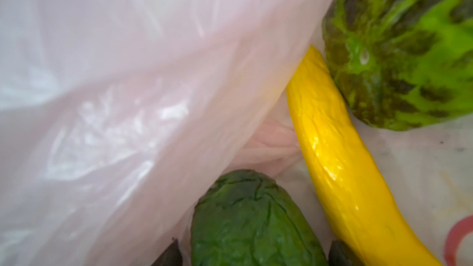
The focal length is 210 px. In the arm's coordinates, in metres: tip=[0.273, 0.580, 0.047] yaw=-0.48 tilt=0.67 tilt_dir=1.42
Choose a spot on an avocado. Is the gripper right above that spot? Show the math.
Avocado: pixel (260, 243)
Spot straight below the gripper: (253, 253)
Error right in the picture ≈ 0.009 m
Error up in the picture ≈ 0.011 m
Picture right, in the arm's axes = (cos(yaw), sin(yaw)) = (cos(-0.48), sin(-0.48)) = (0.887, -0.462)
Picture up, in the arm's axes = (-sin(yaw), cos(yaw)) = (0.462, 0.887)
Move = error right × picture right + error up × picture up = 0.009 × (0.887, -0.462) + 0.011 × (0.462, 0.887) = (0.013, 0.006) m
Goal = tip + move = (0.273, 0.580) + (0.013, 0.006) = (0.286, 0.586) m
Length of the move = √(0.013² + 0.006²) = 0.014 m
Lined up (within 0.02 m)? 0.014 < 0.02, so yes
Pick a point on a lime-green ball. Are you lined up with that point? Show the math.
Lime-green ball: pixel (445, 35)
Spot straight below the gripper: (253, 253)
Error right in the picture ≈ 0.062 m
Error up in the picture ≈ 0.067 m
Picture right, in the arm's axes = (cos(yaw), sin(yaw)) = (cos(-0.48), sin(-0.48)) = (0.887, -0.462)
Picture up, in the arm's axes = (-sin(yaw), cos(yaw)) = (0.462, 0.887)
Move = error right × picture right + error up × picture up = 0.062 × (0.887, -0.462) + 0.067 × (0.462, 0.887) = (0.086, 0.031) m
Goal = tip + move = (0.273, 0.580) + (0.086, 0.031) = (0.359, 0.611) m
Length of the move = √(0.086² + 0.031²) = 0.091 m
Lined up (within 0.02 m)? 0.091 ≥ 0.02, so no
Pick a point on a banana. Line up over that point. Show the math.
Banana: pixel (349, 169)
Spot straight below the gripper: (253, 253)
Error right in the picture ≈ 0.043 m
Error up in the picture ≈ 0.035 m
Picture right, in the arm's axes = (cos(yaw), sin(yaw)) = (cos(-0.48), sin(-0.48)) = (0.887, -0.462)
Picture up, in the arm's axes = (-sin(yaw), cos(yaw)) = (0.462, 0.887)
Move = error right × picture right + error up × picture up = 0.043 × (0.887, -0.462) + 0.035 × (0.462, 0.887) = (0.054, 0.011) m
Goal = tip + move = (0.273, 0.580) + (0.054, 0.011) = (0.327, 0.591) m
Length of the move = √(0.054² + 0.011²) = 0.055 m
Lined up before moving (within 0.02 m)? 0.055 ≥ 0.02, so no
